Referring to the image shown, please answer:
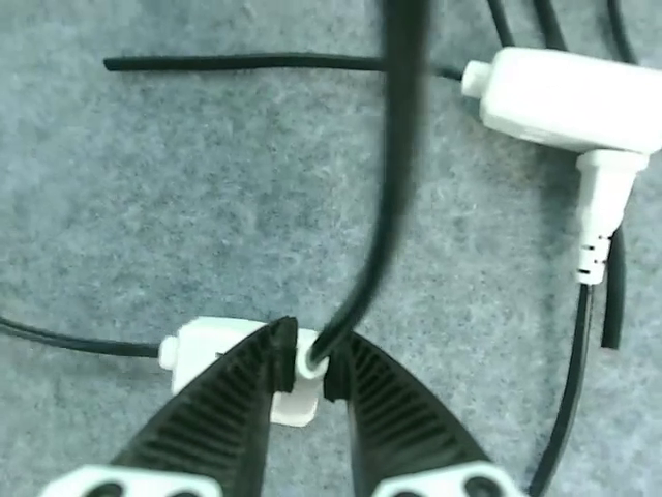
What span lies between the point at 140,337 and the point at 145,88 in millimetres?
95

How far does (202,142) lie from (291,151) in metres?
0.034

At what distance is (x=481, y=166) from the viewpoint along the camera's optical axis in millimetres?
158

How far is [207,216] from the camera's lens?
0.175 m

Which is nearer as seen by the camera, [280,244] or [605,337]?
[605,337]

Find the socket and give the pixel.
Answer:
(212, 352)

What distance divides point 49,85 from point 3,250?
69 mm

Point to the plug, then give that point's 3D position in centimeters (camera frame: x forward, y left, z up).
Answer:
(308, 363), at (12.4, 0.9, -3.0)

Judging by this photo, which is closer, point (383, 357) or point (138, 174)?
point (383, 357)

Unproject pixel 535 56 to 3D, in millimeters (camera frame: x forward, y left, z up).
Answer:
(128, -52, 53)

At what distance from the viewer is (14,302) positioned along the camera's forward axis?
19.0 centimetres

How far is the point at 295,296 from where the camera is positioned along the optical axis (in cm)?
17.1

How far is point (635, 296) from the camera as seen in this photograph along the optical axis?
6.01 inches

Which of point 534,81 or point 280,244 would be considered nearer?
point 534,81

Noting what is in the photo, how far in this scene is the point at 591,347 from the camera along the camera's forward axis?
15.6 cm

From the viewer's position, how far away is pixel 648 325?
153 mm

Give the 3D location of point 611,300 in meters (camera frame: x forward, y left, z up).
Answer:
(0.146, -0.084, -0.016)

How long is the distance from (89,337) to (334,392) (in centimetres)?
12.0

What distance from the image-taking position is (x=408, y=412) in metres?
0.095
